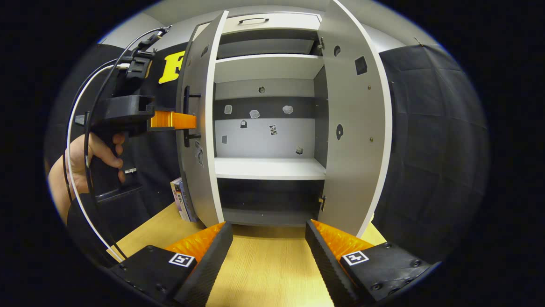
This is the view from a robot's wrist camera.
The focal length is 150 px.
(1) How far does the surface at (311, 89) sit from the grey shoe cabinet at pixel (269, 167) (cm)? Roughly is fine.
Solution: 47 centimetres.
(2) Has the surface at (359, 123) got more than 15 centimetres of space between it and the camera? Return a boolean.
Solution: True
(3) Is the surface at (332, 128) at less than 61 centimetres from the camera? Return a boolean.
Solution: True
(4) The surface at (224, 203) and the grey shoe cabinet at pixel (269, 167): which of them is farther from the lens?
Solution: The surface at (224, 203).
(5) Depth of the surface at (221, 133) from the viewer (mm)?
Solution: 715 millimetres.
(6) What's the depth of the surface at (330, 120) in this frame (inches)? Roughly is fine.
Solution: 16 inches.
